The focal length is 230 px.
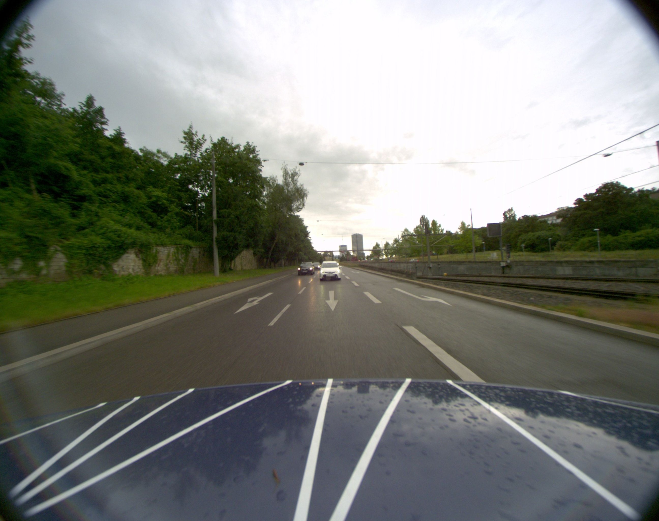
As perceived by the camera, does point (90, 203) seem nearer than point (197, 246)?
Yes

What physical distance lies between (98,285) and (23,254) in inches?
104

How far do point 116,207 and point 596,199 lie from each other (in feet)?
233

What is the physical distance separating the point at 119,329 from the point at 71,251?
8.98 meters

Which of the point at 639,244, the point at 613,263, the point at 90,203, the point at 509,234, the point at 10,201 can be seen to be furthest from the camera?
the point at 509,234

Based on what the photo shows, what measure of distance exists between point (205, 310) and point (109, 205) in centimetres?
1330

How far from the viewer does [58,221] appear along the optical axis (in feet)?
38.2

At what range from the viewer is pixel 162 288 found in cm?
1208

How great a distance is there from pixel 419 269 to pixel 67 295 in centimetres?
5313

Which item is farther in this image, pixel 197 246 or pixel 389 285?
pixel 197 246

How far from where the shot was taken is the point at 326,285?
1573 centimetres

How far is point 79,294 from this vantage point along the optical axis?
923 centimetres

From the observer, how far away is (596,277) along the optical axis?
728 inches

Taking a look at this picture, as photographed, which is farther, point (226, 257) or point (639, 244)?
point (639, 244)

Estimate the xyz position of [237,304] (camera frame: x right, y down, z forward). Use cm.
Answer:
(-380, 171, 948)

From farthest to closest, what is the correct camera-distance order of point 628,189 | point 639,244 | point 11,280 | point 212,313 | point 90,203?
point 628,189 → point 639,244 → point 90,203 → point 11,280 → point 212,313

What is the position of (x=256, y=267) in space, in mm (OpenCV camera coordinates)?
(-12518, 728, 39115)

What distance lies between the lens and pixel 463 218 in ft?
190

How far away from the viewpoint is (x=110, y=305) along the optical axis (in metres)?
8.24

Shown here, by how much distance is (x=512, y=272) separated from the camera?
28.0 meters

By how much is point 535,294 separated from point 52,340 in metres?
16.6

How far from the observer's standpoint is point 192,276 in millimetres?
18704

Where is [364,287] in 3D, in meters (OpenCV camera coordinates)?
(1.98, 1.45, 13.64)
